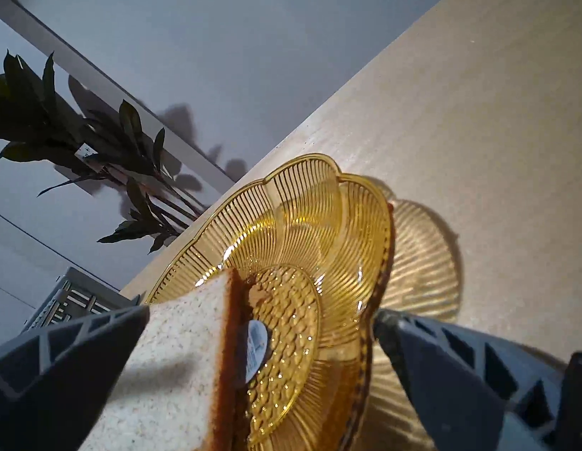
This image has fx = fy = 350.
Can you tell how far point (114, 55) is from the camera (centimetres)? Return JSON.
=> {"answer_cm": 143.9}
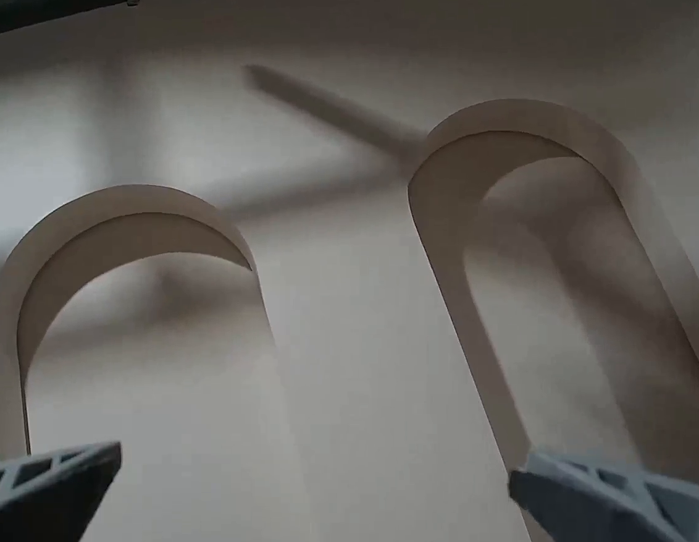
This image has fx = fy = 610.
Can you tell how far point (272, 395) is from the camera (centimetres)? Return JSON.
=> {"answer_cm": 177.3}
